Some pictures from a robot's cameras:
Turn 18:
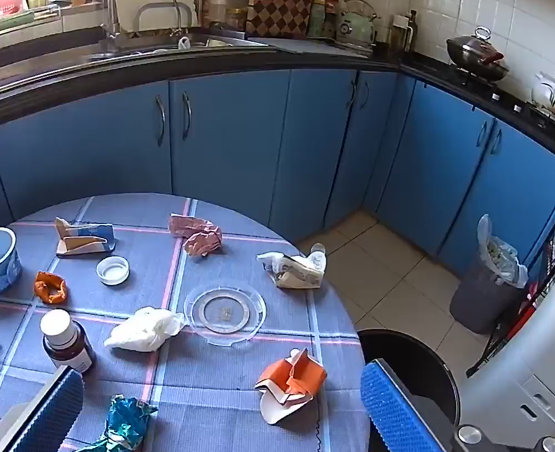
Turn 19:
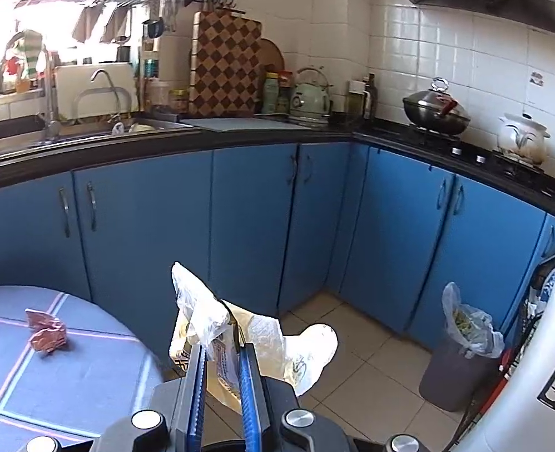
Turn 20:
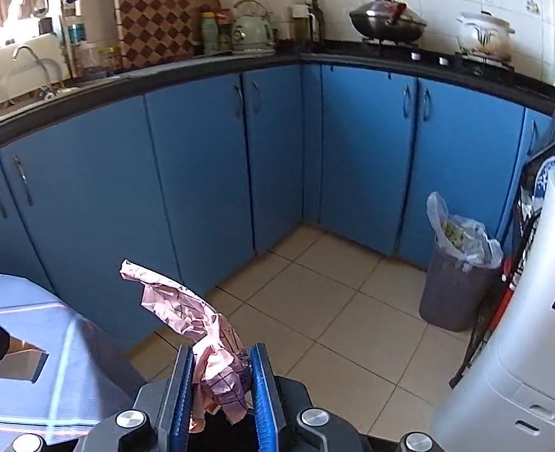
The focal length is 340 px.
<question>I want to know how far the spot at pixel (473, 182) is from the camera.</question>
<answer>around 40.6 in</answer>
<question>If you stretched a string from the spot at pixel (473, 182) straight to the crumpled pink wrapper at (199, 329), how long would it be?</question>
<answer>around 45.9 in</answer>
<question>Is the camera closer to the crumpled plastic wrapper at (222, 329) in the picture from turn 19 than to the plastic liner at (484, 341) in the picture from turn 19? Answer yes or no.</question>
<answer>yes</answer>
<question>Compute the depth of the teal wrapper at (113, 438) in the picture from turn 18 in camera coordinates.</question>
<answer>around 8.3 in</answer>
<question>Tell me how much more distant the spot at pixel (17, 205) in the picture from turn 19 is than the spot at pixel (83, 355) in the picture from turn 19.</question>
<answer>around 7.3 in</answer>
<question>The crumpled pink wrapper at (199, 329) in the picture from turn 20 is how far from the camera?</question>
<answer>around 4.9 in</answer>
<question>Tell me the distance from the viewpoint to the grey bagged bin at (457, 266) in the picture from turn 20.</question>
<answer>around 36.5 in</answer>
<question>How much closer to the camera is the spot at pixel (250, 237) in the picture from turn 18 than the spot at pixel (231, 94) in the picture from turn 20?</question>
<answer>19.8 in</answer>
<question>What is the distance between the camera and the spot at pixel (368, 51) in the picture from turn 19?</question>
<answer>around 67.8 in</answer>
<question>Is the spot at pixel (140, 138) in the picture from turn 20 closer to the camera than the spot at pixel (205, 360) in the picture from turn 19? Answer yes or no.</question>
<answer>no</answer>
